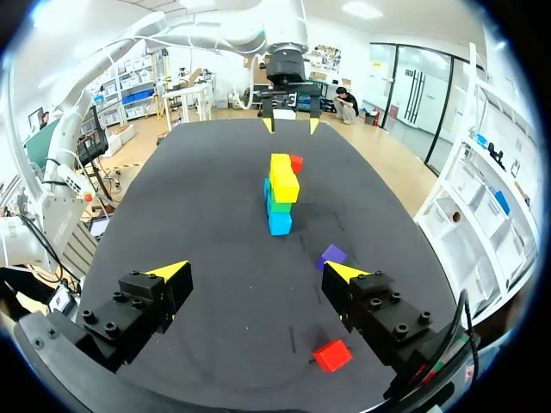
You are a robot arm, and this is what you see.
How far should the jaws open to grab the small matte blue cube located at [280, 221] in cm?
3.5
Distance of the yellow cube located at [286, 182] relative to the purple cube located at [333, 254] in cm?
12.0
